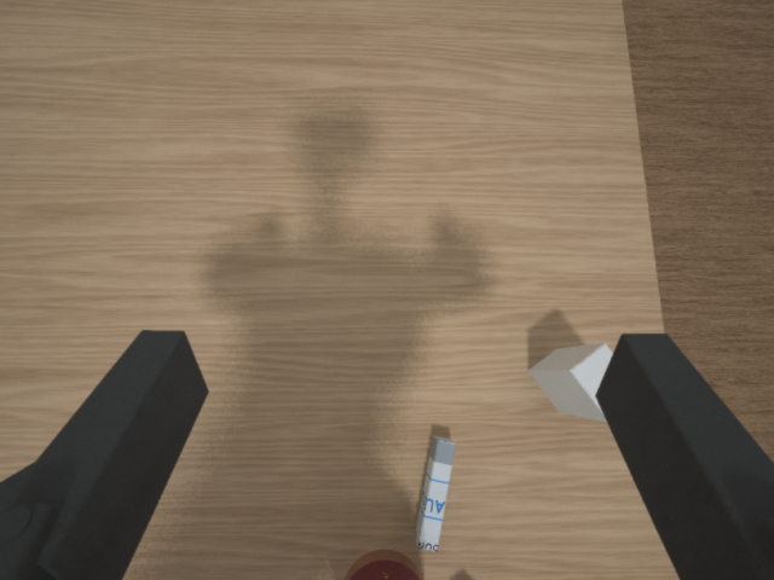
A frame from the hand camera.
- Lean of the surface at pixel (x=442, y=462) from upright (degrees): 89
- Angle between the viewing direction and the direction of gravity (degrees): 11
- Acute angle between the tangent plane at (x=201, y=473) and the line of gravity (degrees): 90
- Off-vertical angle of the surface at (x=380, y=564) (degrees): 0
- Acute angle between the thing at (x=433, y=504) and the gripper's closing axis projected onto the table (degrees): 78
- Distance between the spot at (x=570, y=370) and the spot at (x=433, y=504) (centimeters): 10.8
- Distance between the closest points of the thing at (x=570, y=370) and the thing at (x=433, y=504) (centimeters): 6.7
